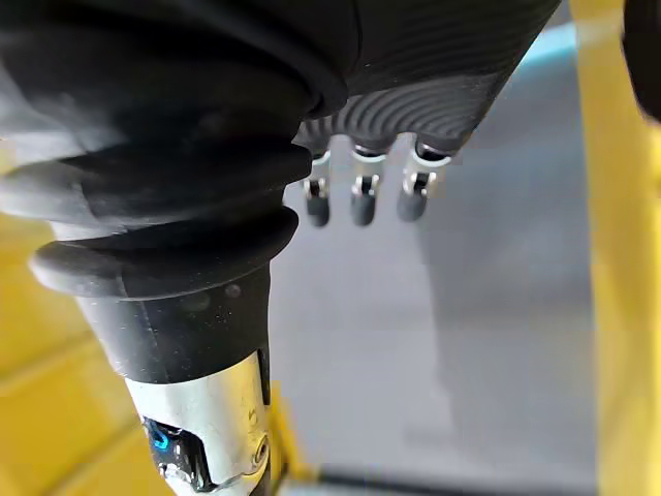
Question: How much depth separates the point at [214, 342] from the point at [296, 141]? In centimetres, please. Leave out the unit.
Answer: 2.4

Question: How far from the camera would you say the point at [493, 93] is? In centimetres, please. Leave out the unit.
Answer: 8.2

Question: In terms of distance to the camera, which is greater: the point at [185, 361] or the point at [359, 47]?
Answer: point at [185, 361]

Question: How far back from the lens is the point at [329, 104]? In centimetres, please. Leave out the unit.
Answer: 6.8

